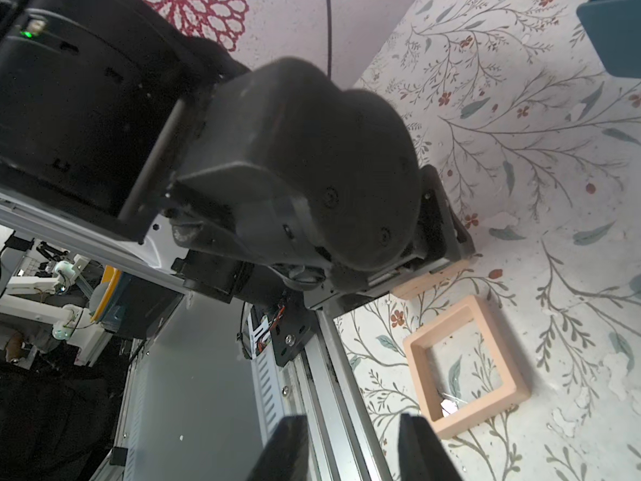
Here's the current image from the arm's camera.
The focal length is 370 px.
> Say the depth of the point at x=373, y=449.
29.7 cm
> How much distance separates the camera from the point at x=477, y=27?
41.0 cm
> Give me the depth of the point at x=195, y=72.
15.9 cm
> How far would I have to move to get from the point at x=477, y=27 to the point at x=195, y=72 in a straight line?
38.5 cm
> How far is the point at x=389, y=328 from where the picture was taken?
33.3 cm
